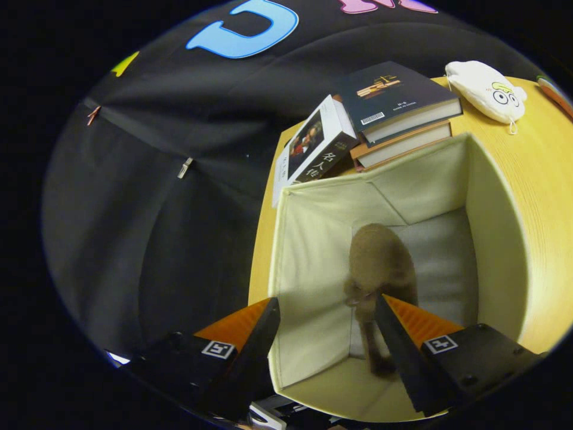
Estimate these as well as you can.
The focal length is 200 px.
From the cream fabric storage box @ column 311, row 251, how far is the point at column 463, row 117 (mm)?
418 mm

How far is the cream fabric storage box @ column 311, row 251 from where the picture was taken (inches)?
9.0 in

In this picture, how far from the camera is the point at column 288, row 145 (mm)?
498 mm

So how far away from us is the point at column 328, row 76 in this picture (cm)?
46.5 cm

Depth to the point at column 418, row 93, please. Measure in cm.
18.8 cm

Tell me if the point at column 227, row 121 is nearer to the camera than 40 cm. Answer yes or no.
no

